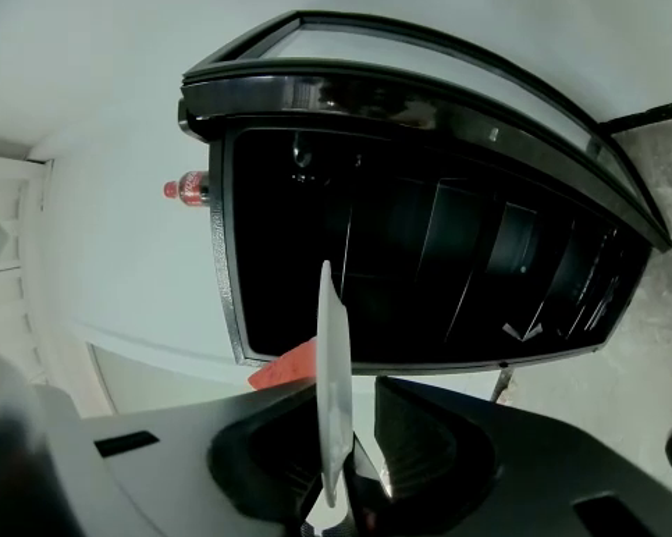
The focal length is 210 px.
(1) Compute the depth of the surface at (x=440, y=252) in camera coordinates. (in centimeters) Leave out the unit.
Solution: 52
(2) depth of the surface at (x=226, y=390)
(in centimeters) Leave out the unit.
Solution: 73
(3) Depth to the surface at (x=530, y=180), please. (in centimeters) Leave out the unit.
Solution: 19
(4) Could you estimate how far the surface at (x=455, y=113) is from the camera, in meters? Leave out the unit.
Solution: 0.14
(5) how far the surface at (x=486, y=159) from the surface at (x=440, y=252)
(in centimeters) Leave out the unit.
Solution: 36
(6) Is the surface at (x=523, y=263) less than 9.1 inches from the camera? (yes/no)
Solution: No.
